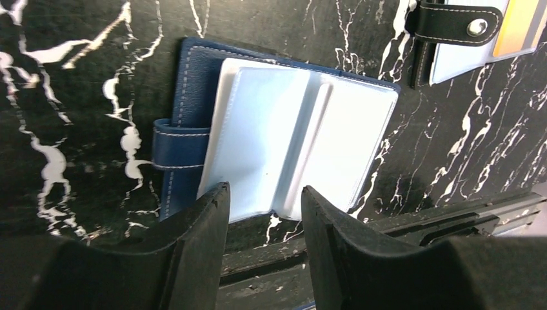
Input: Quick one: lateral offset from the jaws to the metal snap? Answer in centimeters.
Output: From here, 12.5 cm to the right.
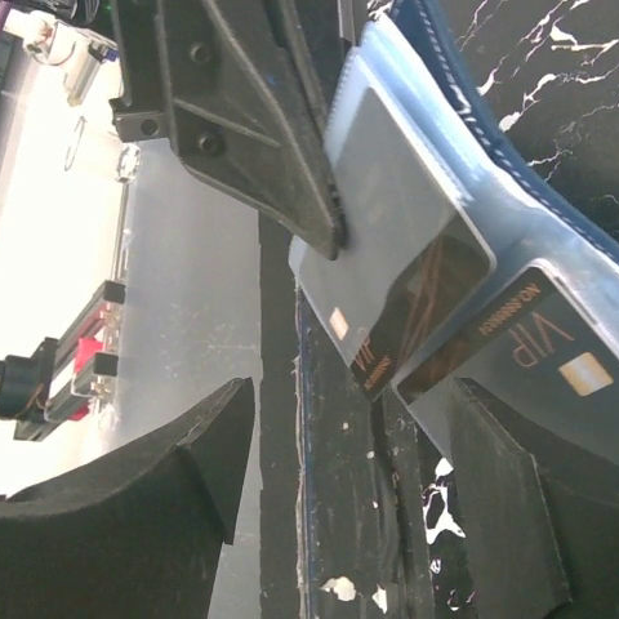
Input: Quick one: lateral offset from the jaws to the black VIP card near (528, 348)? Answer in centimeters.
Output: From here, 4.0 cm to the right.
